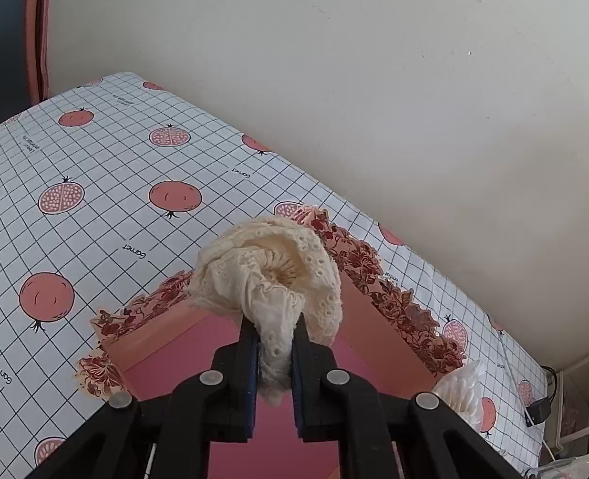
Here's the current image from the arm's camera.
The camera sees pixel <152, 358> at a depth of 23.4 centimetres.
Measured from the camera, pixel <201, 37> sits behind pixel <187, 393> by 37.4 centimetres.
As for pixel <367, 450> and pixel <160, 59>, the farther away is pixel <160, 59>.
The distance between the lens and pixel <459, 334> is 40.2 centimetres.
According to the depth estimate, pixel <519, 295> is 46.2 centimetres from the camera.
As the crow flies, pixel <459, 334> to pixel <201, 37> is 68.8 centimetres.
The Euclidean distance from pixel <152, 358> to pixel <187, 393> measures 20.8 centimetres.
